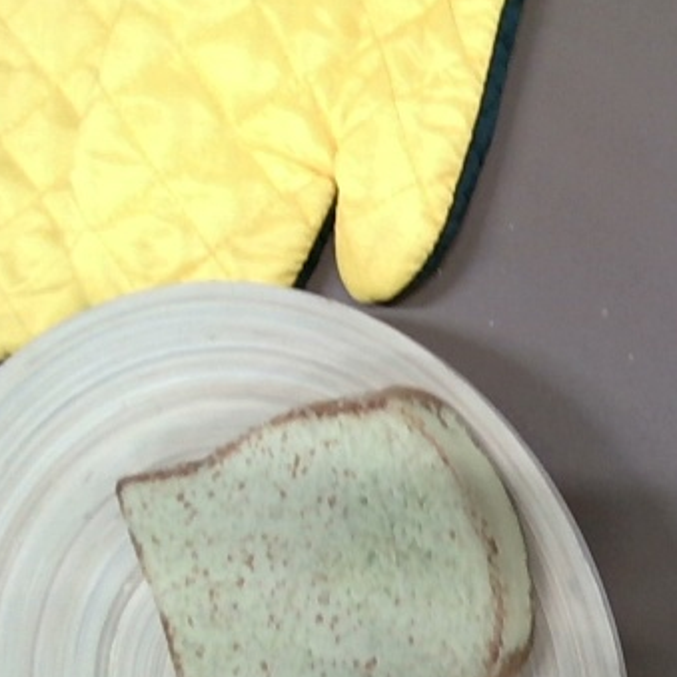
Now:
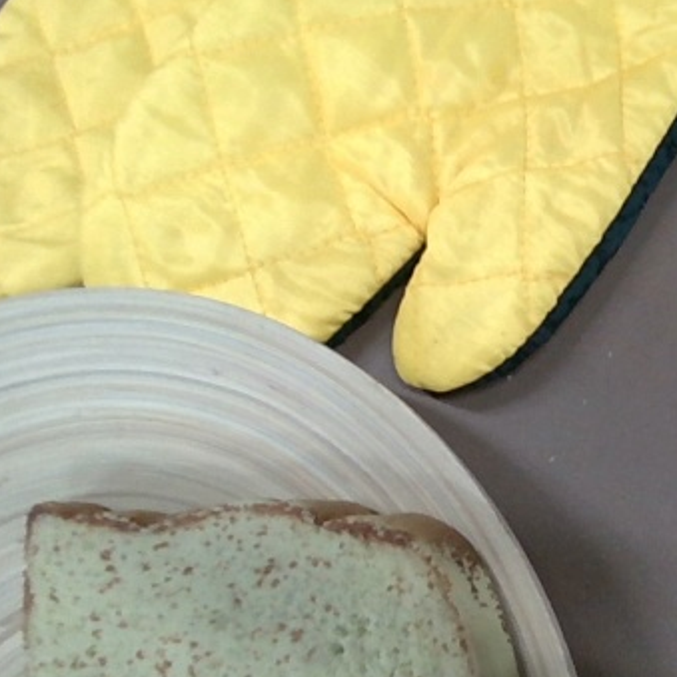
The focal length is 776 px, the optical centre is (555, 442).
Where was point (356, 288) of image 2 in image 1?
[297, 241]
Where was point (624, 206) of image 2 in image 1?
[482, 102]
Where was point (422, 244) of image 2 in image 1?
[335, 188]
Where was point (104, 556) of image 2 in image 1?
[180, 497]
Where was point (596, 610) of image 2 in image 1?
[559, 426]
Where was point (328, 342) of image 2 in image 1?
[289, 286]
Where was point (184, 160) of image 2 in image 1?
[131, 184]
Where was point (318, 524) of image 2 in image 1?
[319, 415]
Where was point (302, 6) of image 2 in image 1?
[176, 27]
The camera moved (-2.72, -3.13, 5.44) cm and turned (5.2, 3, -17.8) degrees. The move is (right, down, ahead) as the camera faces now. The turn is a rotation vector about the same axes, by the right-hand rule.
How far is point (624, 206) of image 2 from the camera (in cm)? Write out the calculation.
In image 1: (482, 102)
Lens distortion: small
With the camera's turn undone = (482, 102) rotated by (-5.2, -3, 17.8) degrees = (538, 169)
Shift in x = 538 − 624 = -86 px
Pixels from centre = 538 − 555 = -17 px
Depth = (focal length × move right − pixels from centre × move ahead) / shift = (776 × (-2.72) − (-17) × 5.44) / (-86) = (-2110.72 − (-92.48)) / (-86) = -2018.24 / (-86) = 23.5 cm
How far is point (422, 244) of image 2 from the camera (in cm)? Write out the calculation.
In image 1: (335, 188)
Lens distortion: small
With the camera's turn undone = (335, 188) rotated by (-5.2, -3, 17.8) degrees = (375, 200)
Shift in x = 375 − 422 = -47 px
Pixels from centre = 375 − 555 = -180 px
Depth = (focal length × move right − pixels from centre × move ahead) / shift = (776 × (-2.72) − (-180) × 5.44) / (-47) = (-2110.72 − (-979.2)) / (-47) = -1131.52 / (-47) = 24.1 cm
